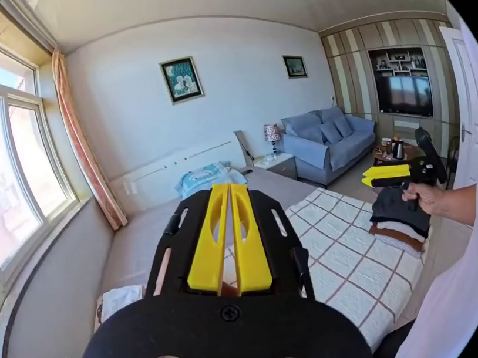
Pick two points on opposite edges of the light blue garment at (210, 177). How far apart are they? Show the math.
Physical span ≈ 74.9 cm
Opposite edges: (175, 186), (237, 171)
Apparent span = √((237 - 175)² + (186 - 171)²) = 64 px
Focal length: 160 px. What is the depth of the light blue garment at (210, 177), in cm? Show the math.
Distance from the camera = focal length × physical span / apparent span = 160 × 74.9 / 64 = 187.2 cm
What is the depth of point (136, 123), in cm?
163.7
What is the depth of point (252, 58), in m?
1.92
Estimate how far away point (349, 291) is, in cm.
47.7
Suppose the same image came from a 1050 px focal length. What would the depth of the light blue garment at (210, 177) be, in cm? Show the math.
Distance from the camera = focal length × physical span / apparent span = 1050 × 74.9 / 64 = 1228.8 cm
